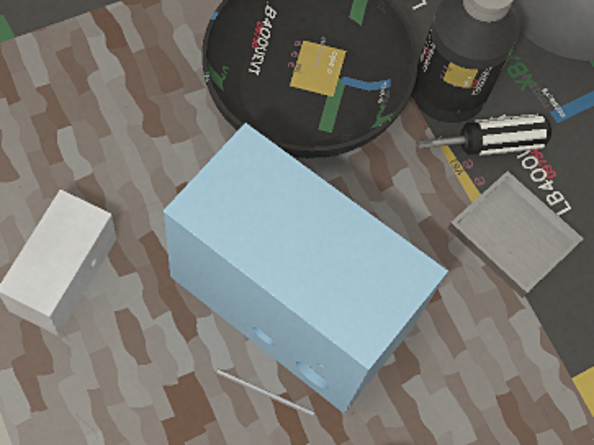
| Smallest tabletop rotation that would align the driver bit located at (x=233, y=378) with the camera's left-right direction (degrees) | 23 |
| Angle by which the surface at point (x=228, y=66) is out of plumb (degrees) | 47 |
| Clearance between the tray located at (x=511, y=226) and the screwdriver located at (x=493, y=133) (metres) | 0.015 |
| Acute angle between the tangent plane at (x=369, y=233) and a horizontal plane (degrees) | 0 |
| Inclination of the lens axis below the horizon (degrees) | 66 |
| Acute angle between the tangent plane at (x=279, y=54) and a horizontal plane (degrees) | 0 |
